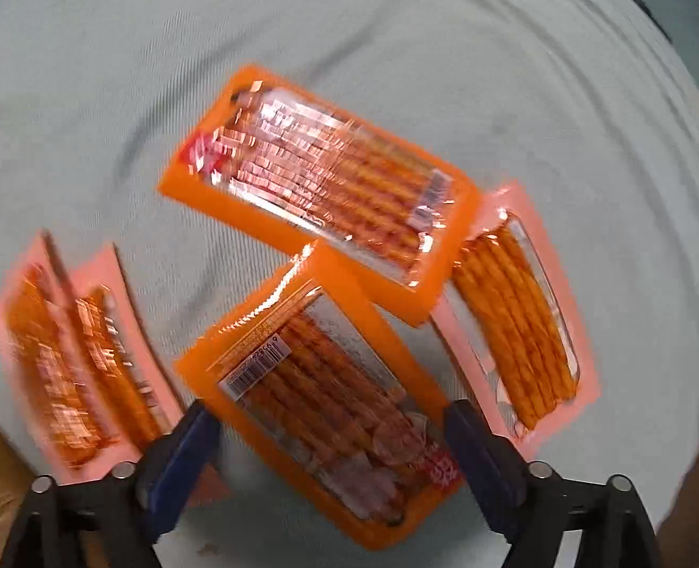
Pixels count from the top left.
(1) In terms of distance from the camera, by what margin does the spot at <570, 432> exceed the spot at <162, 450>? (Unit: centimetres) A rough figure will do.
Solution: 6 cm
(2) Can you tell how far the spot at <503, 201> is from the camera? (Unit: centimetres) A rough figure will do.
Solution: 14 cm
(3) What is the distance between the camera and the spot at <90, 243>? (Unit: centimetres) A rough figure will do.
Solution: 11 cm
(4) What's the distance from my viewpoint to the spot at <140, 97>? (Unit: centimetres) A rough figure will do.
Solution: 13 cm
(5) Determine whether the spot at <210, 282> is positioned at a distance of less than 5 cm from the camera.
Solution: no
